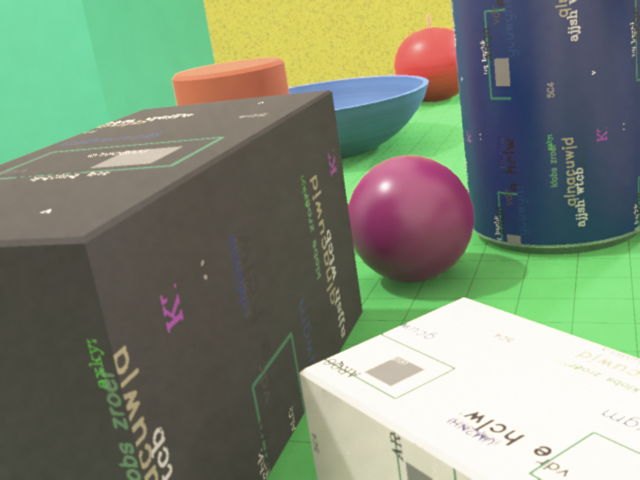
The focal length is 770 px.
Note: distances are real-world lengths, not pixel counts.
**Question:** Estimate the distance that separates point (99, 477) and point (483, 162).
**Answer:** 186 mm

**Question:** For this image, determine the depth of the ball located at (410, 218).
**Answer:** 241 mm

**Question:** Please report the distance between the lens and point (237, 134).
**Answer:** 174 mm

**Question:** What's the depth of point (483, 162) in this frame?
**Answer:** 273 mm

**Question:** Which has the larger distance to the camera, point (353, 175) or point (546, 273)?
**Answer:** Point (353, 175)

